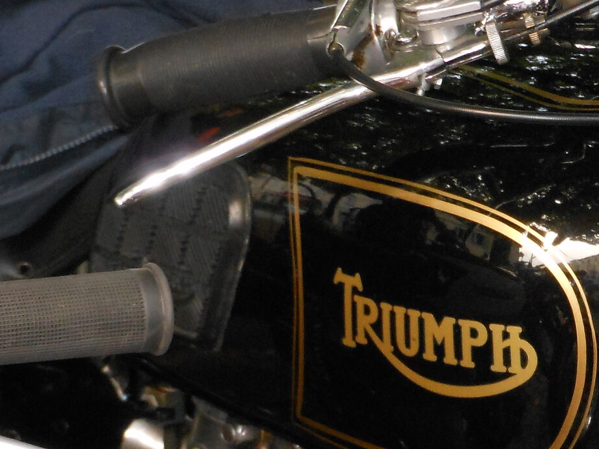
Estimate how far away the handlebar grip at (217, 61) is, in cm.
200.0
